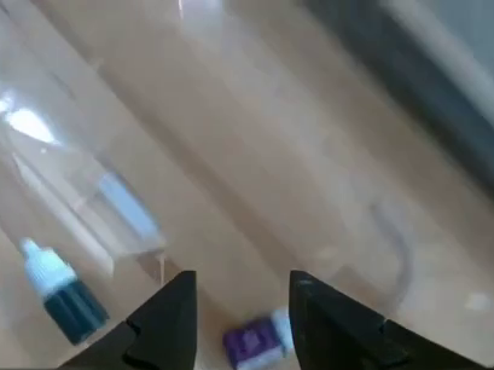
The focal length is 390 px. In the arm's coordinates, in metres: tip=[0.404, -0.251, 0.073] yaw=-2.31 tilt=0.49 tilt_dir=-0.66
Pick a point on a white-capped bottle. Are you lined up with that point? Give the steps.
White-capped bottle: at (58, 296)
Going straight down, the gripper lands at: (238, 279)
Error right in the picture: about -0.074 m
Error up in the picture: about -0.006 m
Picture right, in the arm's axes = (cos(yaw), sin(yaw)) = (cos(-2.31), sin(-2.31)) = (-0.674, -0.739)
Picture up, in the arm's axes = (-sin(yaw), cos(yaw)) = (0.739, -0.674)
Move = error right * picture right + error up * picture up = -0.074 * (-0.674, -0.739) + (-0.006) * (0.739, -0.674) = (0.045, 0.059) m
Target = tip + move = (0.404, -0.251) + (0.045, 0.059) = (0.449, -0.192) m
Length of the move = sqrt(0.045^2 + 0.059^2) = 0.074 m
Lined up (within 0.02 m)? 0.074 >= 0.02, so no
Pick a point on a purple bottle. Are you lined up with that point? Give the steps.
Purple bottle: at (254, 342)
Going straight down, the gripper lands at: (238, 279)
Error right in the picture: about 0.007 m
Error up in the picture: about -0.026 m
Picture right, in the arm's axes = (cos(yaw), sin(yaw)) = (cos(-2.31), sin(-2.31)) = (-0.674, -0.739)
Picture up, in the arm's axes = (-sin(yaw), cos(yaw)) = (0.739, -0.674)
Move = error right * picture right + error up * picture up = 0.007 * (-0.674, -0.739) + (-0.026) * (0.739, -0.674) = (-0.024, 0.012) m
Target = tip + move = (0.404, -0.251) + (-0.024, 0.012) = (0.380, -0.239) m
Length of the move = sqrt((-0.024)^2 + 0.012^2) = 0.027 m
Lined up (within 0.02 m)? 0.027 >= 0.02, so no
